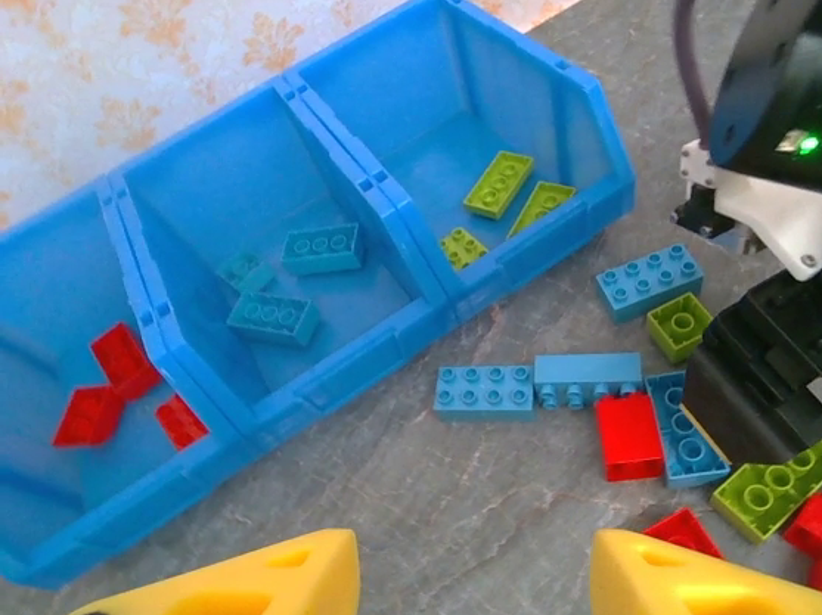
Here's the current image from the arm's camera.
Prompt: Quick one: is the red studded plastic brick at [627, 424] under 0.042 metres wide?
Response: yes

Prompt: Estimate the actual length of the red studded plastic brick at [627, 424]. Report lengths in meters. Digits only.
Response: 0.047

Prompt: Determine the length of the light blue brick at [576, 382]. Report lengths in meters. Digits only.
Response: 0.062

